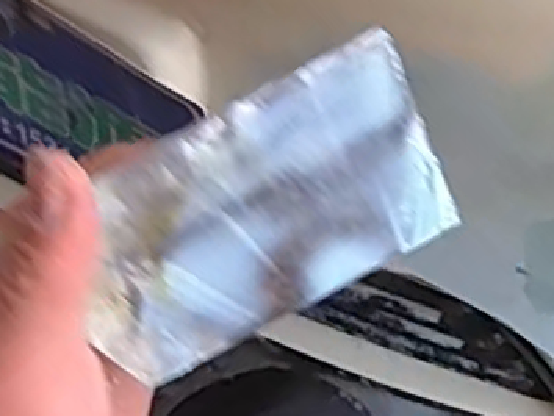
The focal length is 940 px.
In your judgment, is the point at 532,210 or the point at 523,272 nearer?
the point at 532,210

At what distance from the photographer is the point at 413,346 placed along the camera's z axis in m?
0.571

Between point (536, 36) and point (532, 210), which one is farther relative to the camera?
point (532, 210)

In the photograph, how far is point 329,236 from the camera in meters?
0.297

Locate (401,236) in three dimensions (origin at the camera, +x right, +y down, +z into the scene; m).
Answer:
(0.040, 0.009, 0.303)

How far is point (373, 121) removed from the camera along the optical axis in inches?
11.04

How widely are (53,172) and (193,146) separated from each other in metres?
0.041

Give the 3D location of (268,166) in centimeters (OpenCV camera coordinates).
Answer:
(-0.3, -1.2, 28.0)

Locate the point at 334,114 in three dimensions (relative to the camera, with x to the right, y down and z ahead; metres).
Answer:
(0.017, -0.027, 0.277)

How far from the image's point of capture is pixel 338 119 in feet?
0.913

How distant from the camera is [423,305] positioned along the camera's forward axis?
1.748 ft

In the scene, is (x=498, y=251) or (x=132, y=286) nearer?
(x=132, y=286)

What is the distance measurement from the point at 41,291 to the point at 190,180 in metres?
0.052

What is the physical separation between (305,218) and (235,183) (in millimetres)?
26

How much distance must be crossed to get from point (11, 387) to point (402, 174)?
0.430 feet

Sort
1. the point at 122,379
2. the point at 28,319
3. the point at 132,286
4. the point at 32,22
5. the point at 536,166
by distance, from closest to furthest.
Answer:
the point at 28,319 < the point at 132,286 < the point at 122,379 < the point at 536,166 < the point at 32,22

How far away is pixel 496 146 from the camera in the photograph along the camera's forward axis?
0.377 meters

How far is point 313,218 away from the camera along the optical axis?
0.292 m

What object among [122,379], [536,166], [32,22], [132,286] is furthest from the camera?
[32,22]

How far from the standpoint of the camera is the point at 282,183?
0.932 feet

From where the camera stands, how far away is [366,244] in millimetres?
302

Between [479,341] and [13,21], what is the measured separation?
1.010 ft

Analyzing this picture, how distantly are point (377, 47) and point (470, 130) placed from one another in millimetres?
114
